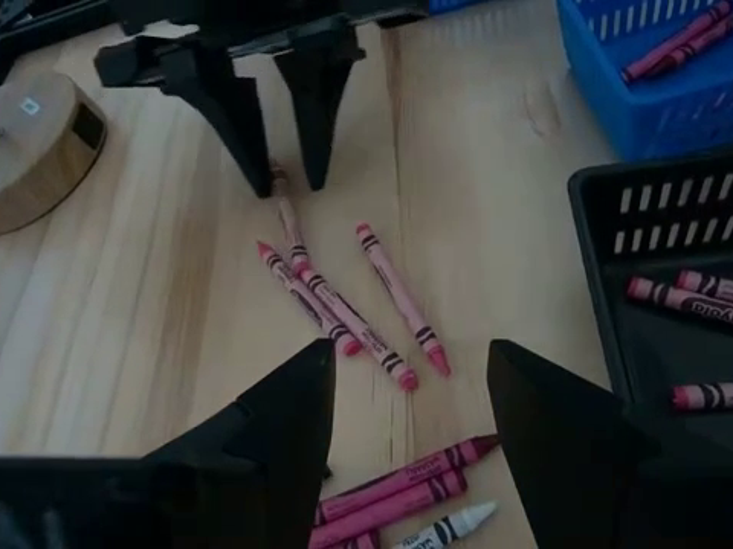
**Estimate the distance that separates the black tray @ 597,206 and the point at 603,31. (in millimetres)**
Around 143 mm, point to point.

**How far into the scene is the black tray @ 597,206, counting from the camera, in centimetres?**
About 19.2 cm from the camera.

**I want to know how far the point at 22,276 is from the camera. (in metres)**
0.335 m.

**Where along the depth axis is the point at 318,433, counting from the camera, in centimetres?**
Approximately 8.6 cm.

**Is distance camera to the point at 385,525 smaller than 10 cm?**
no

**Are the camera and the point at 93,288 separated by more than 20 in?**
no

